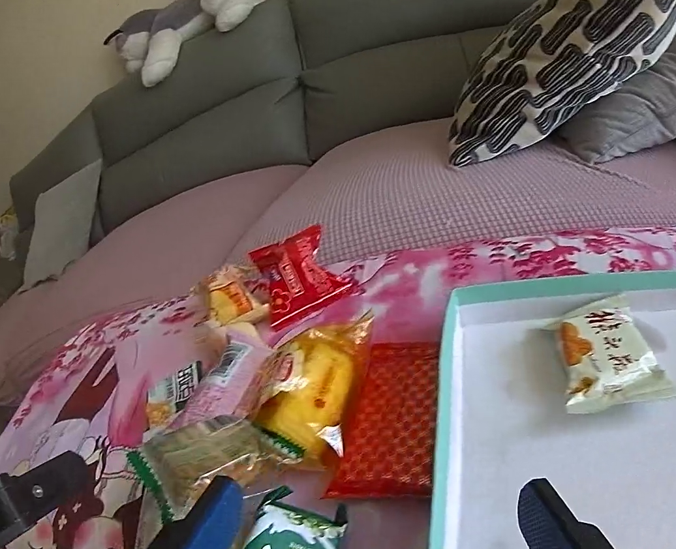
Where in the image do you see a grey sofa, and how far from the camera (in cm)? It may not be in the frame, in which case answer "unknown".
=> column 212, row 105, 102.8 cm
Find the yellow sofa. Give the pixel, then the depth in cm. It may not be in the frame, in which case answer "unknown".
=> unknown
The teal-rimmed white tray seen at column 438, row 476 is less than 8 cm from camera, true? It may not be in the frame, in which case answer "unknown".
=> no
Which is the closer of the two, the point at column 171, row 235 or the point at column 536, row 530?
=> the point at column 536, row 530
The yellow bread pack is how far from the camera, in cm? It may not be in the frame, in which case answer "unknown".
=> 21.1 cm
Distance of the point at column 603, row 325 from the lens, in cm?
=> 19.5 cm
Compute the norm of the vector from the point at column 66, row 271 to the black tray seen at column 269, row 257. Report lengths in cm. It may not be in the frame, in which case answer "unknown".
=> unknown
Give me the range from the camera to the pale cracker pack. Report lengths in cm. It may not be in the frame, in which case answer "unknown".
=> 17.4 cm
